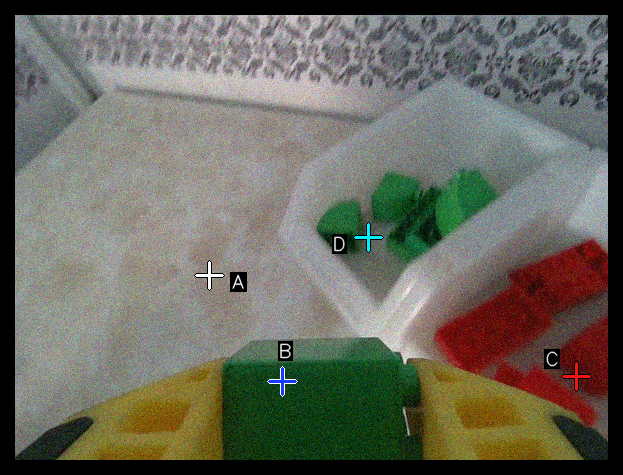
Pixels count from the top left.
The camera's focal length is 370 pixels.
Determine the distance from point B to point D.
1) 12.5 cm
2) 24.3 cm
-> 2
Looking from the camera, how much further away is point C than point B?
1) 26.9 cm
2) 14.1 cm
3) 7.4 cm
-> 2
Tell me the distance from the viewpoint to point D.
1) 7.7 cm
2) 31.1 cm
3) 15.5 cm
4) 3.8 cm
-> 2
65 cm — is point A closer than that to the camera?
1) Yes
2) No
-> 1
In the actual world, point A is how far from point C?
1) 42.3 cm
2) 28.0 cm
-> 2
